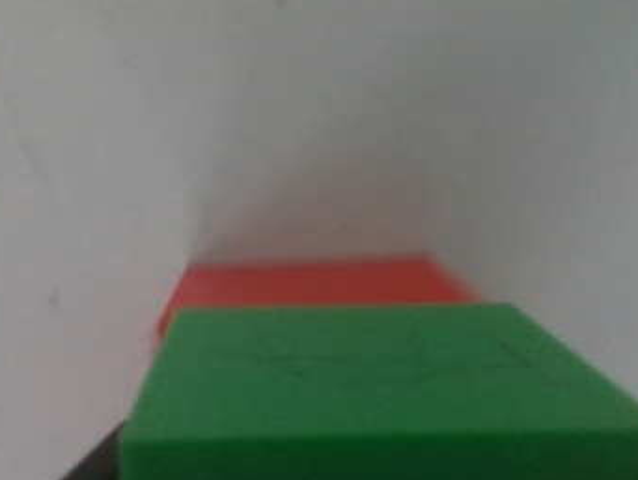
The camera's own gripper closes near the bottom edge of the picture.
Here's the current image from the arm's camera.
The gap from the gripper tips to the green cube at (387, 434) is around 1.4 in.
